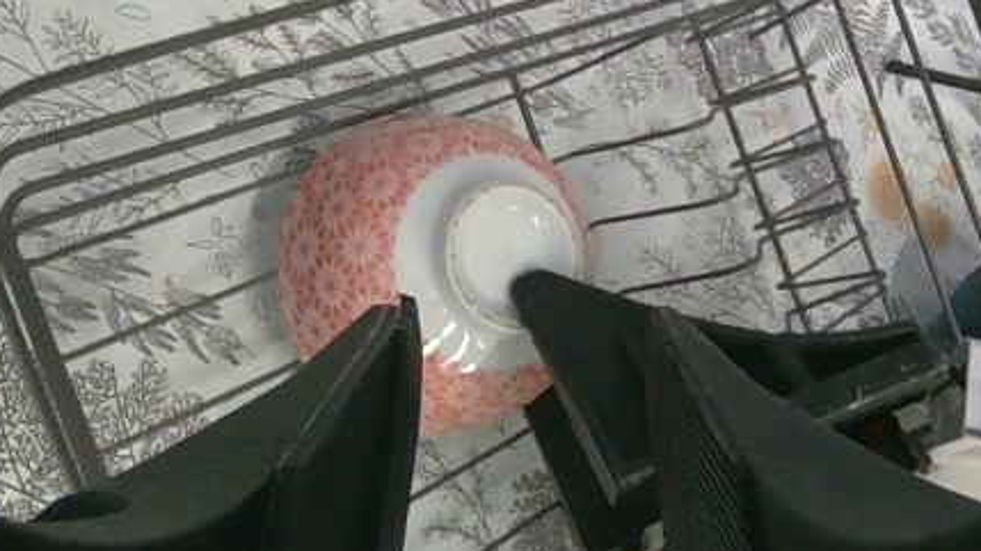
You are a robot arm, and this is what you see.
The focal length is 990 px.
end effector tip to the pink speckled bowl at pixel x=431, y=213 distance (centimetres):
16
approach-axis distance from the jaw tips to the dish rack at pixel x=719, y=3 (centimetres):
32
L/R of the dish rack at pixel x=719, y=3 w.r.t. gripper:
right
